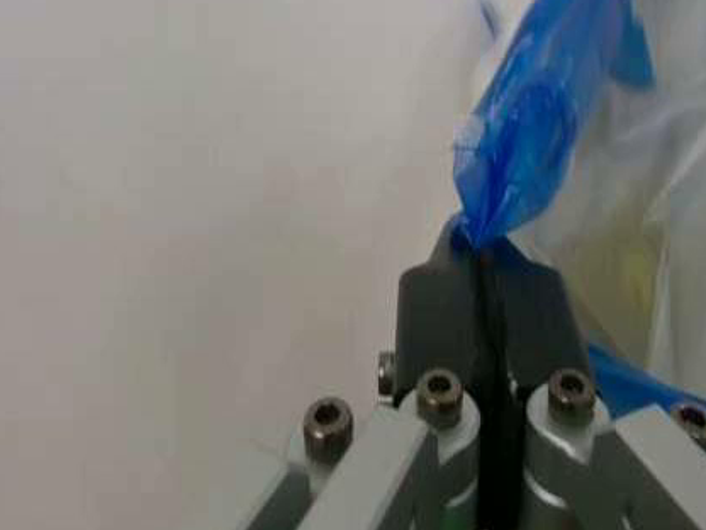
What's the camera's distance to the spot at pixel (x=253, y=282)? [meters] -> 0.420
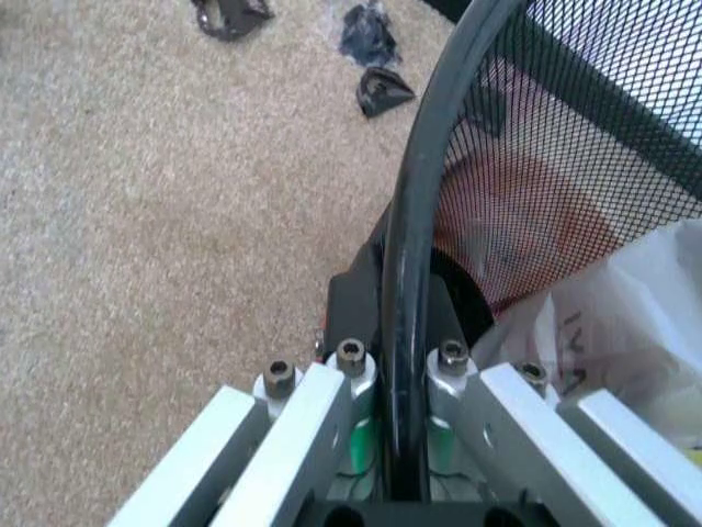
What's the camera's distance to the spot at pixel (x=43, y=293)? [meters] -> 0.267
